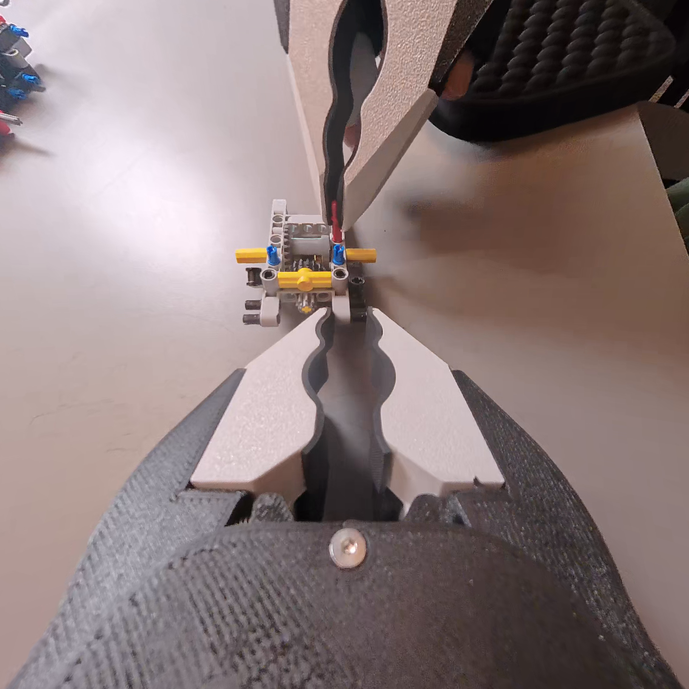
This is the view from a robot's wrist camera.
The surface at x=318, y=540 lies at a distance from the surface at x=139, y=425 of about 14 cm.
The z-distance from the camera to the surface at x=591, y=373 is 15 cm.
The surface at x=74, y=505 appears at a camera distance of 14 cm.
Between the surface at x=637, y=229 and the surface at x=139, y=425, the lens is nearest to the surface at x=139, y=425.
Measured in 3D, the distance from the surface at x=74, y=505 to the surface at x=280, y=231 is 16 cm.
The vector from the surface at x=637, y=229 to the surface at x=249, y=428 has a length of 24 cm.
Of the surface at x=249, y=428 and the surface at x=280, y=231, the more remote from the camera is the surface at x=280, y=231.
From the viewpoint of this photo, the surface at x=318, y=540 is 5 cm away.
